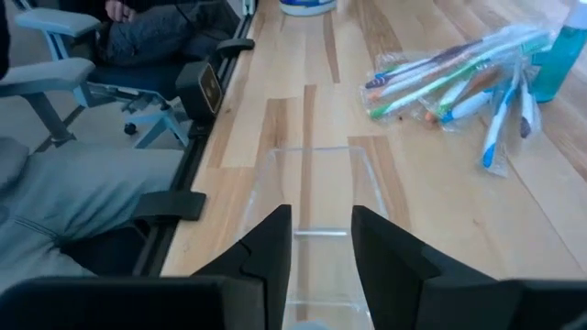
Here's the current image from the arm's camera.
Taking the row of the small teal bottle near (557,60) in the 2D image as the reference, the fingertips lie below it.
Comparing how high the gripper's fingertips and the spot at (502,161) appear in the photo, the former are lower.
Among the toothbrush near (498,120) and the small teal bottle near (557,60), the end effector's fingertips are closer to the toothbrush.
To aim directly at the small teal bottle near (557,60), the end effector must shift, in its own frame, up.
